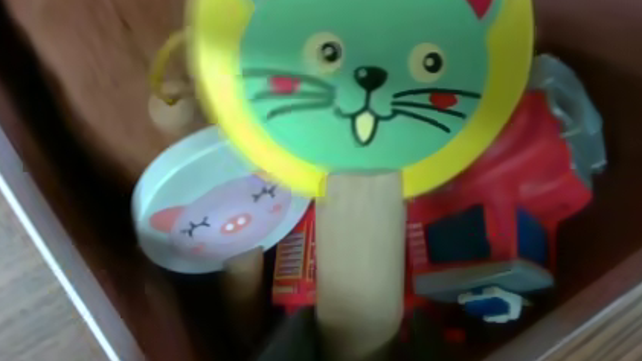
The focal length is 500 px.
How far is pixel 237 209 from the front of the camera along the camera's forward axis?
0.450 feet

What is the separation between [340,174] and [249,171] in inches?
2.15

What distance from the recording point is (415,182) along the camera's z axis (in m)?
0.081

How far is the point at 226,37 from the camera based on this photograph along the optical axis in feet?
0.252

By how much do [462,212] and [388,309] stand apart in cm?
4.7

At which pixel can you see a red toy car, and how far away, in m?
(517,209), 0.123 m

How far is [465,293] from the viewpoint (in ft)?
0.411

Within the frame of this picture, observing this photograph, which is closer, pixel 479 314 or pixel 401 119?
pixel 401 119

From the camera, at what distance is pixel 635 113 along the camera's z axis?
179mm

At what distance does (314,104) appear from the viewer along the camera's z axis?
7.8cm

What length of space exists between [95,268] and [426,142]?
0.080 meters

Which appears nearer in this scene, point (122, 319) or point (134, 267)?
point (122, 319)

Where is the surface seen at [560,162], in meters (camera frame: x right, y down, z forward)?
(0.060, -0.005, 0.120)

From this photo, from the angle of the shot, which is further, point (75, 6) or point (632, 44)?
point (632, 44)

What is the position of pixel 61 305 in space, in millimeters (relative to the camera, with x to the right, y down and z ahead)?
(-96, 46, 195)

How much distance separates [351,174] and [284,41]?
23mm

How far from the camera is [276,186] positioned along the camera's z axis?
137 millimetres

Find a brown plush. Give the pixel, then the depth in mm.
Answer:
(90, 3), 111 mm

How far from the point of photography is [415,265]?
127 mm

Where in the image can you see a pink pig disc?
(206, 209)
